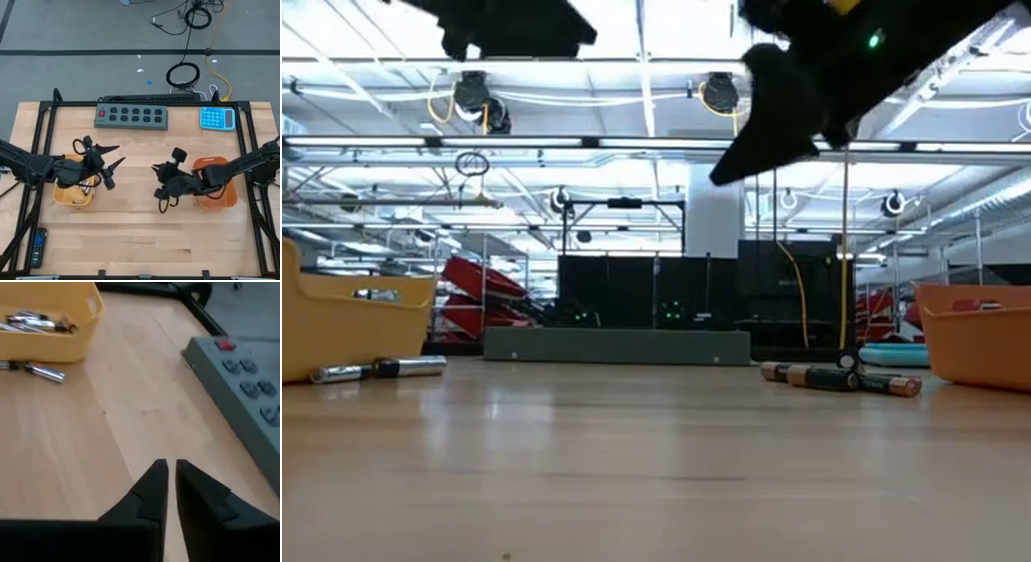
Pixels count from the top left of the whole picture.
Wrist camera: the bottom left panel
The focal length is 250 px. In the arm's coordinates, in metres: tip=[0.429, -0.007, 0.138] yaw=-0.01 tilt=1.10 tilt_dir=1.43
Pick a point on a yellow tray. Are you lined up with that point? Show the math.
Yellow tray: pixel (14, 333)
Spot straight below the gripper: (117, 555)
Error right in the image ≈ -0.139 m
Error up in the image ≈ 0.191 m
Image right, in the arm's axes = (cos(yaw), sin(yaw)) = (cos(-0.01), sin(-0.01)) = (1.000, -0.010)
Image up, in the arm's axes = (-sin(yaw), cos(yaw)) = (0.010, 1.000)
Move = error right × image right + error up × image up = -0.139 × (1.000, -0.010) + 0.191 × (0.010, 1.000) = (-0.137, 0.192) m
Target = tip + move = (0.429, -0.007) + (-0.137, 0.192) = (0.292, 0.185) m
Length of the move = √((-0.137)² + 0.192²) = 0.236 m
Lined up (within 0.02 m)? 0.236 ≥ 0.02, so no
